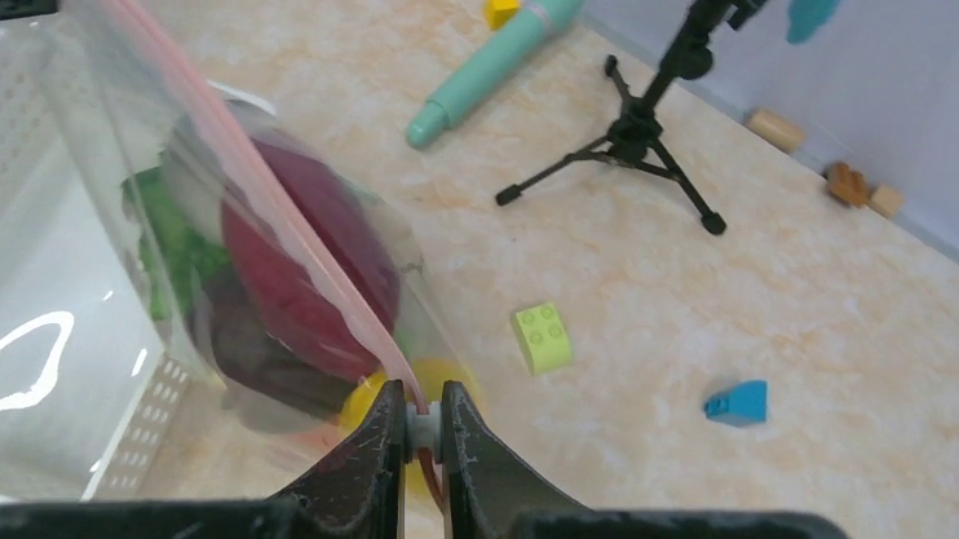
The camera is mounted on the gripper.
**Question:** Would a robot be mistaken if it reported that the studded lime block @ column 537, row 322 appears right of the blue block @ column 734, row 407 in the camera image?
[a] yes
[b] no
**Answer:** a

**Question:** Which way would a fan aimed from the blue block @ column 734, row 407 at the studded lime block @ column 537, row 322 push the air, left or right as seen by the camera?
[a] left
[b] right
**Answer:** a

